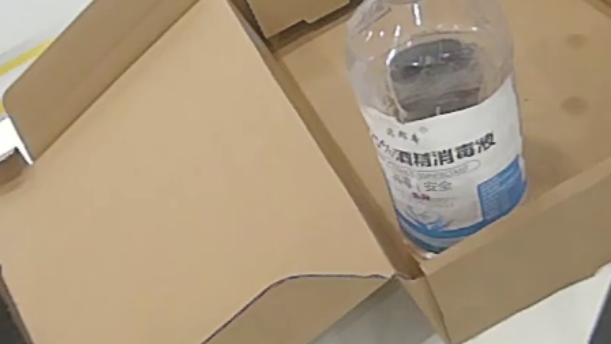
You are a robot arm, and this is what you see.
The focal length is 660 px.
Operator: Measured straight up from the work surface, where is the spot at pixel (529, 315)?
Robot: 0 mm
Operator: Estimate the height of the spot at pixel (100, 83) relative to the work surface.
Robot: 40 mm
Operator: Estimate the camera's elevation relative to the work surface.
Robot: 289 mm
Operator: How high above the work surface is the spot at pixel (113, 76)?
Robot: 40 mm
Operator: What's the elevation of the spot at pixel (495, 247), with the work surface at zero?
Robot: 59 mm
